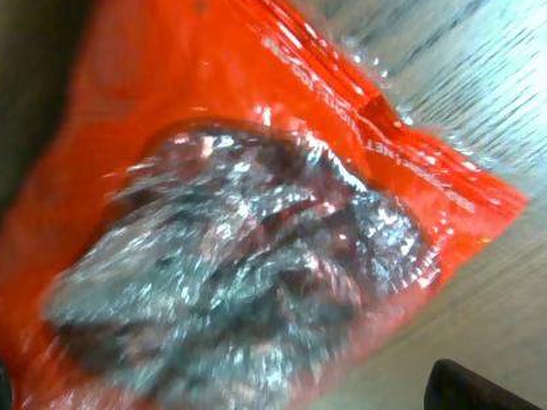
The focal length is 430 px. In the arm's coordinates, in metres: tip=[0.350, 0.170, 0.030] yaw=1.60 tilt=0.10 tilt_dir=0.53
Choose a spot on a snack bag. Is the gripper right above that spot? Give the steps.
Snack bag: at (244, 222)
Spot straight below the gripper: (211, 301)
Gap right in the picture ~ 0.009 m
Gap up in the picture ~ 0.023 m
Picture right, in the arm's axes = (cos(yaw), sin(yaw)) = (cos(1.60), sin(1.60)) = (-0.029, 1.000)
Picture up, in the arm's axes = (-sin(yaw), cos(yaw)) = (-1.000, -0.029)
Move = gap right * picture right + gap up * picture up = 0.009 * (-0.029, 1.000) + 0.023 * (-1.000, -0.029) = (-0.023, 0.008) m
Goal = tip + move = (0.350, 0.170) + (-0.023, 0.008) = (0.327, 0.178) m
Length of the move = sqrt((-0.023)**2 + 0.008**2) = 0.024 m
Lined up (within 0.02 m)? 0.024 >= 0.02, so no
